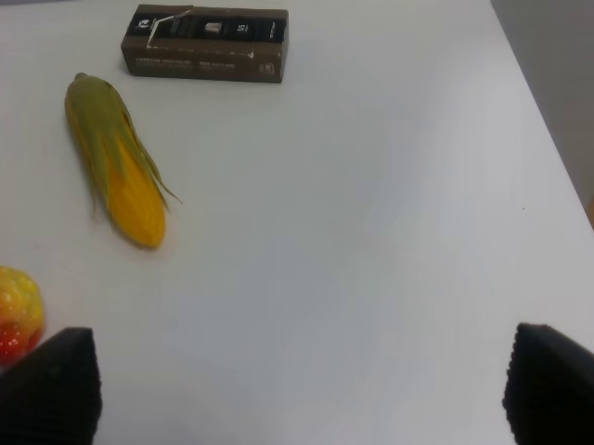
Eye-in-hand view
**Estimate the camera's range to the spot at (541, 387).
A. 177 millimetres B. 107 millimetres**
B.

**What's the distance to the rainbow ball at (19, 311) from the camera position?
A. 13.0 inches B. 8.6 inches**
A.

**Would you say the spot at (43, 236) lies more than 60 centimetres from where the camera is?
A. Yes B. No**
B.

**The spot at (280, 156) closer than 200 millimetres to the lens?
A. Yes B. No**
B.

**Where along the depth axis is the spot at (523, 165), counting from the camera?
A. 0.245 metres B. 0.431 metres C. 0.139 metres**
B.

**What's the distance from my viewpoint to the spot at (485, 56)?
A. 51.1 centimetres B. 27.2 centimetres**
A.

